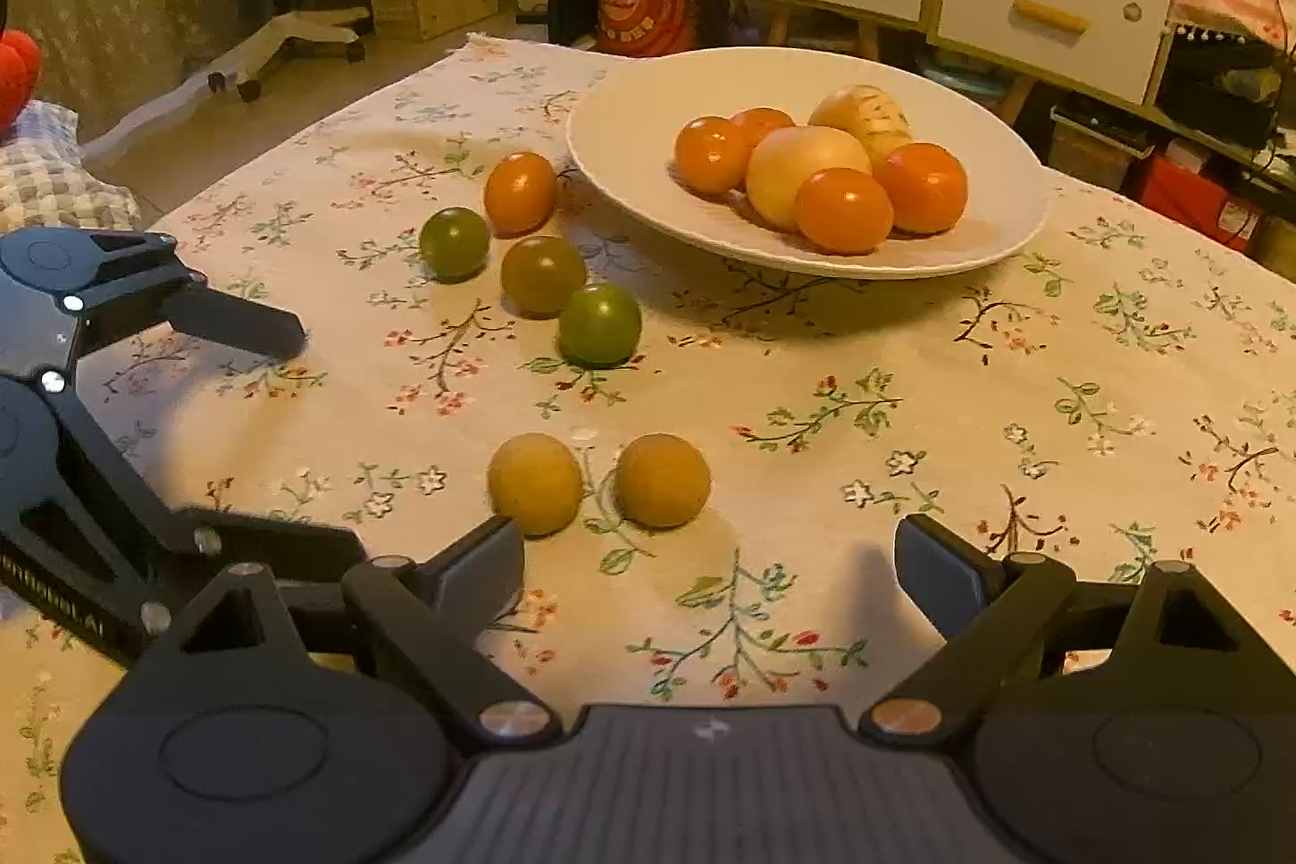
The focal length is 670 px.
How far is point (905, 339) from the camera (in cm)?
22.7
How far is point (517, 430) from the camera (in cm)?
20.2
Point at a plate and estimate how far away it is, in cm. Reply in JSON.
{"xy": [622, 128], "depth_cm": 28.4}
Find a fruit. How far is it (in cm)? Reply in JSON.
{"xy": [840, 208], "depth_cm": 21.8}
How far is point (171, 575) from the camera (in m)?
0.100
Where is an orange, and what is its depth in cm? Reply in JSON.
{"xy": [712, 148], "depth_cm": 25.4}
